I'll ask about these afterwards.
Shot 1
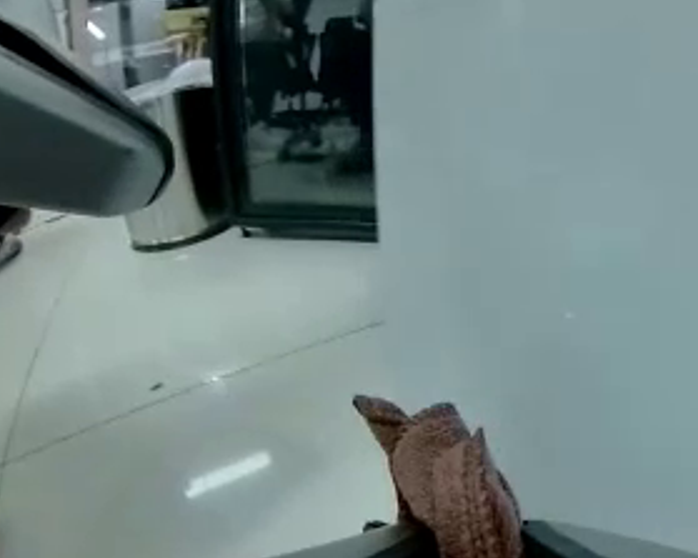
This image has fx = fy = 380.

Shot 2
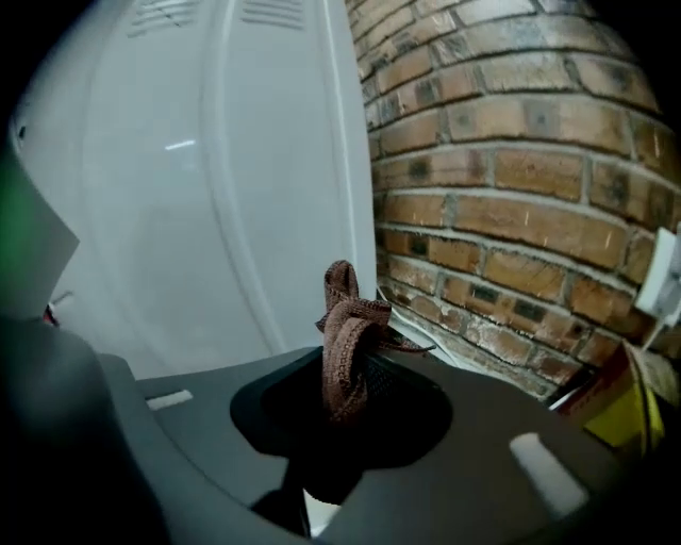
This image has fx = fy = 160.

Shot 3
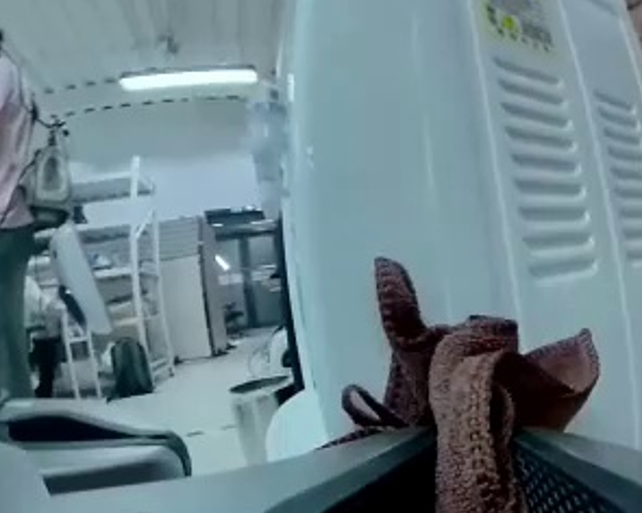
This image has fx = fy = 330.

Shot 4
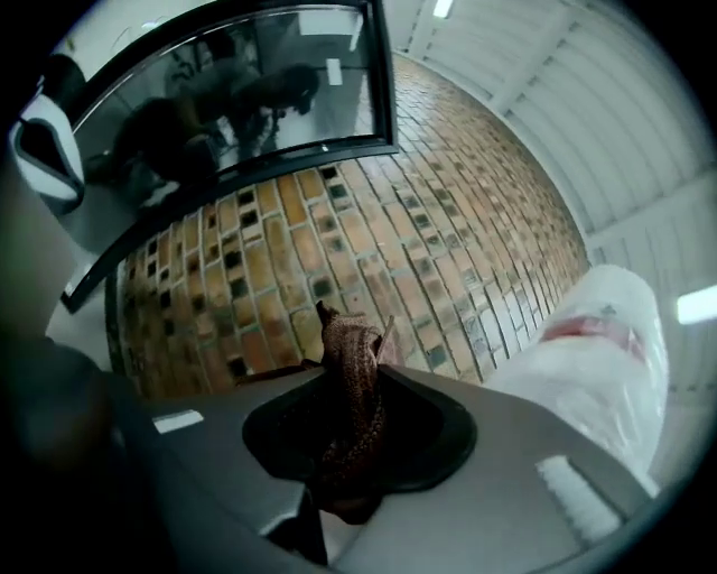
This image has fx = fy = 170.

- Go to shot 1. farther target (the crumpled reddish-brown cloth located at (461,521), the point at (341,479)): The point at (341,479)
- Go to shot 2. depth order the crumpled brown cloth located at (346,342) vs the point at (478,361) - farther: The point at (478,361)
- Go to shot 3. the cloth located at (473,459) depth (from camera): 0.07 metres
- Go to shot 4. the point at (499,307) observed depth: 0.40 metres
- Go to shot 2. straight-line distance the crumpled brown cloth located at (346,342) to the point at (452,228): 0.23 metres
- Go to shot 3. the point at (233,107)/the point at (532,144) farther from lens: The point at (233,107)
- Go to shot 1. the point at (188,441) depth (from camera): 0.35 metres
